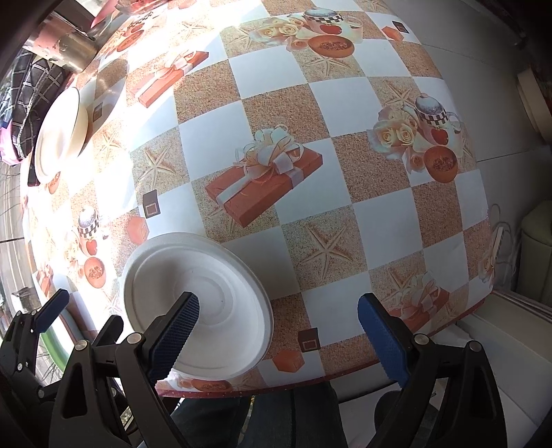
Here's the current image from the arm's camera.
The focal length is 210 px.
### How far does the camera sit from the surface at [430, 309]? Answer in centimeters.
Estimated at 18.6cm.

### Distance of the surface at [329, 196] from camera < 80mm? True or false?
false

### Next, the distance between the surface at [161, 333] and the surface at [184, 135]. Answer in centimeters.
They're about 17.9cm apart.

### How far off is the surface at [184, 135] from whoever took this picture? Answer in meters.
I'd estimate 0.184m.

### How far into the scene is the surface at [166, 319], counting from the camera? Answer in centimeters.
The surface at [166, 319] sits about 8.0cm away.

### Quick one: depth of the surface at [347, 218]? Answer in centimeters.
It's about 18.6cm away.

